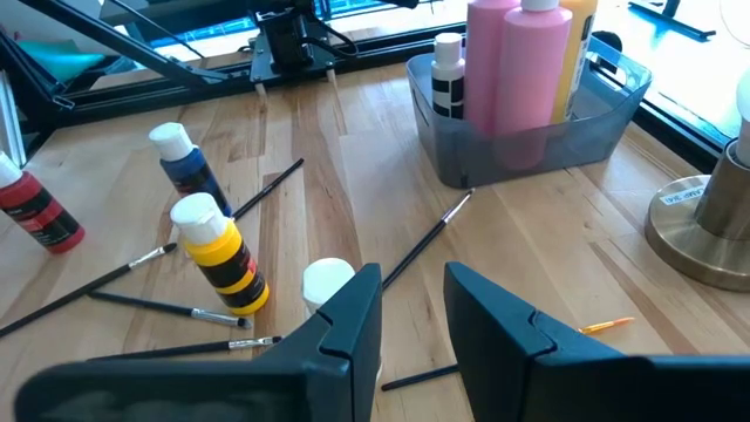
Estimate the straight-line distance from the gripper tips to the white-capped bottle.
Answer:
8.1 cm
